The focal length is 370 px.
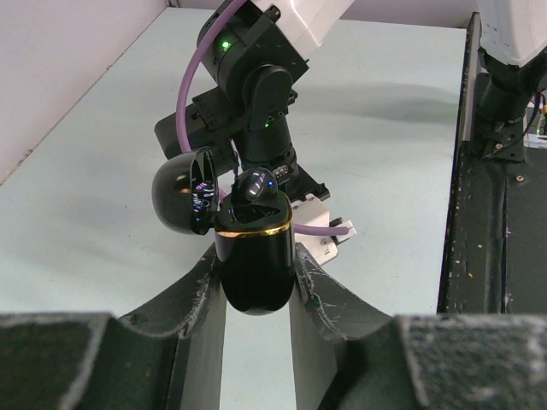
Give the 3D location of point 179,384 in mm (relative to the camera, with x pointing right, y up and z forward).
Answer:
(-16, -32, 64)

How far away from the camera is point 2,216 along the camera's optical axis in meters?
0.578

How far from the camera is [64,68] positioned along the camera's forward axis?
708 mm

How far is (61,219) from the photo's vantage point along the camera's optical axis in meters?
0.562

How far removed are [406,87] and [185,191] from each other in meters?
0.656

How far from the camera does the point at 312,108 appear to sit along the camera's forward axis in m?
0.653

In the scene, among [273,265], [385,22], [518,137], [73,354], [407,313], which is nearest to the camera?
[73,354]

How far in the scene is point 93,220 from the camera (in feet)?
1.818

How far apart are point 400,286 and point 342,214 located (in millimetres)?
124

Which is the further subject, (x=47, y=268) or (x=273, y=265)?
(x=47, y=268)

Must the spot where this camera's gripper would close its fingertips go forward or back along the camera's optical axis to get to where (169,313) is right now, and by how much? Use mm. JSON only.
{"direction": "back", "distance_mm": 69}

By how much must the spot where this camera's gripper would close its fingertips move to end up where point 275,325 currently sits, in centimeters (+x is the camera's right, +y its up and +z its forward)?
(0.7, -12.4, 28.7)

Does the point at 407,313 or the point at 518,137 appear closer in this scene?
the point at 407,313

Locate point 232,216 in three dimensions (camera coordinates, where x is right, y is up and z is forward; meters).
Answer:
(-0.011, -0.003, 0.098)

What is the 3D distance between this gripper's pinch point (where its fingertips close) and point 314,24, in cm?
21.4

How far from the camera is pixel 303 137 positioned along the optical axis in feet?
2.009

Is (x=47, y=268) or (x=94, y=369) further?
(x=47, y=268)

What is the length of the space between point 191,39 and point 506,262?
29.49 inches

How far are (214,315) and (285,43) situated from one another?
242mm

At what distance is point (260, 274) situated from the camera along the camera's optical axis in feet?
0.328

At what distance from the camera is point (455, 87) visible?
2.127 ft

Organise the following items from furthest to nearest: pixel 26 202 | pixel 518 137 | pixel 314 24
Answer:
pixel 26 202 → pixel 518 137 → pixel 314 24

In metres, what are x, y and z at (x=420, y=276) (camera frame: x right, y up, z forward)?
(0.181, -0.088, 0.455)

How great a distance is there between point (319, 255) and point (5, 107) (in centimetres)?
60.9

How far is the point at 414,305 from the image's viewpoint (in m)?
0.436

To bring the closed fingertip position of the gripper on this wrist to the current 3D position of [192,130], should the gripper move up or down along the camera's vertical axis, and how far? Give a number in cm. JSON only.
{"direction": "up", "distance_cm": 8.4}

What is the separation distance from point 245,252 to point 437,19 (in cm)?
88.7
